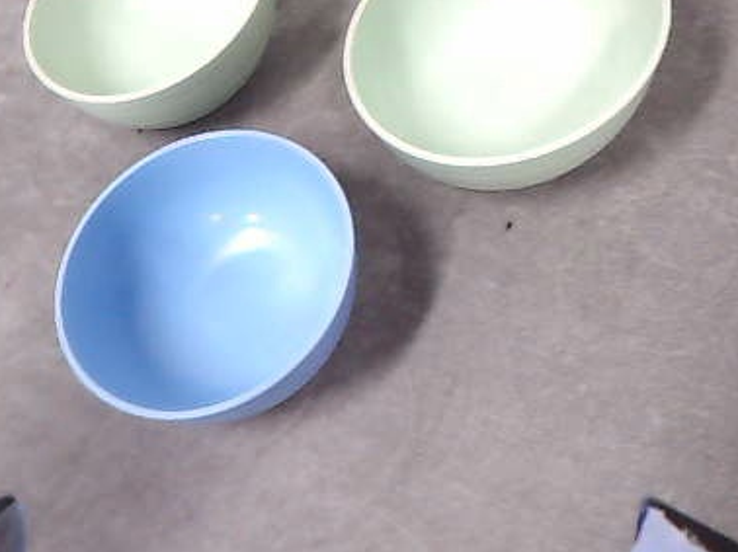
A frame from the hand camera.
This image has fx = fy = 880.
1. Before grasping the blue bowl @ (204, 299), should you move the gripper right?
no
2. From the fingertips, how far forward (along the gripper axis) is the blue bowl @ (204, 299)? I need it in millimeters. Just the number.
289
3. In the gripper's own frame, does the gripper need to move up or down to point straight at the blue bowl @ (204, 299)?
down
